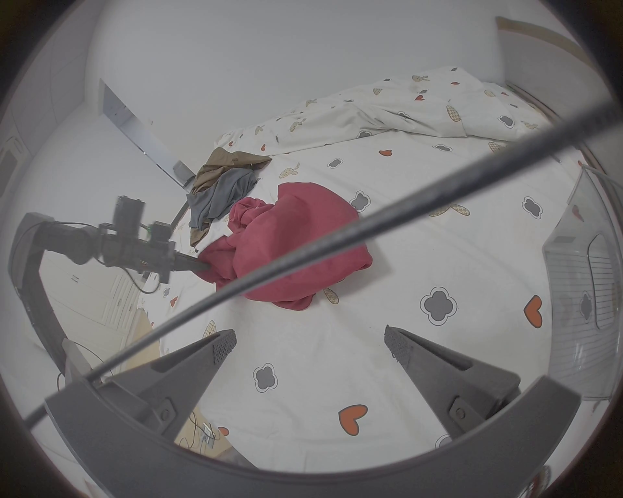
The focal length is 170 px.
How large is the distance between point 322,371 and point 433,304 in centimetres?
17.3

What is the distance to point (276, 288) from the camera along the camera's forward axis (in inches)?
8.99

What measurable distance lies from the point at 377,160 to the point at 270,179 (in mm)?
379

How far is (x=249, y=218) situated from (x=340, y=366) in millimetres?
279

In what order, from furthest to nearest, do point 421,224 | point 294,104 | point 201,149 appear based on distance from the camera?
point 201,149 > point 294,104 > point 421,224

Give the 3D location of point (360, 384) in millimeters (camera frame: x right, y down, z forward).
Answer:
(61, 170, 172)

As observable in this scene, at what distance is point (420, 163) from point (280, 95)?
1035 mm

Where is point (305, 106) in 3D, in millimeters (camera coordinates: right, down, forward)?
(-35, -812, 784)

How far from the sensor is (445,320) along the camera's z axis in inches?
6.48

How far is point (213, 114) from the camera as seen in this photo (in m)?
1.036

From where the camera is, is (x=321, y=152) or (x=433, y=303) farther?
(x=321, y=152)

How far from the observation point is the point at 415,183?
28.4 cm

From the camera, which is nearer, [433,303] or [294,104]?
[433,303]

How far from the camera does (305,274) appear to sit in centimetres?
21.8

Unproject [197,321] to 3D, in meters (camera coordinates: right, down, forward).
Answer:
(-0.300, 0.190, 0.373)

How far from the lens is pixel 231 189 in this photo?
0.560 metres

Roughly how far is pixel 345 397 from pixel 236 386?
200mm

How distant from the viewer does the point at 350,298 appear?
0.240 m

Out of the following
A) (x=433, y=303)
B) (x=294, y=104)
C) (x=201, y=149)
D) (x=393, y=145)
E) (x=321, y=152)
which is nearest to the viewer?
(x=433, y=303)

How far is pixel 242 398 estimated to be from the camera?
0.720 ft

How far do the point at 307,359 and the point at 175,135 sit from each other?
2336 mm

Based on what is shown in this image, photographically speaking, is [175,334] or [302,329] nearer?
[302,329]

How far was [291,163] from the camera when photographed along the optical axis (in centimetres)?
57.3
